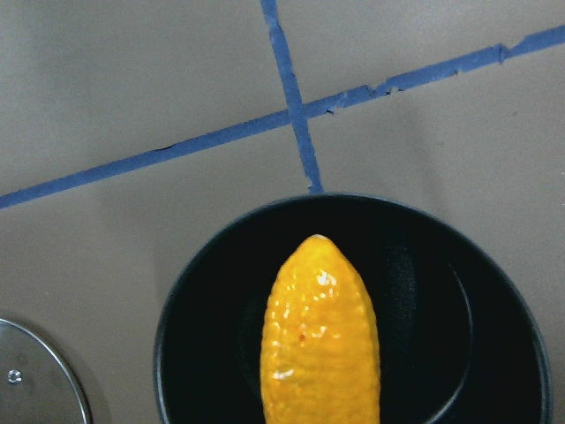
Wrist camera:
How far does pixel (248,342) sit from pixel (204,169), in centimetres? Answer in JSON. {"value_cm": 12.1}
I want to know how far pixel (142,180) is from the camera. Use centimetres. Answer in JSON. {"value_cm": 29.5}
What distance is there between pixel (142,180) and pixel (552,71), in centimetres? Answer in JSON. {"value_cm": 27.1}
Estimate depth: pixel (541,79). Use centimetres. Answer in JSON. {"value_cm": 23.8}
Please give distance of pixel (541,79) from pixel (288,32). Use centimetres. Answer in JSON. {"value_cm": 15.6}
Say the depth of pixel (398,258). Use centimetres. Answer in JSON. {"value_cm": 25.1}
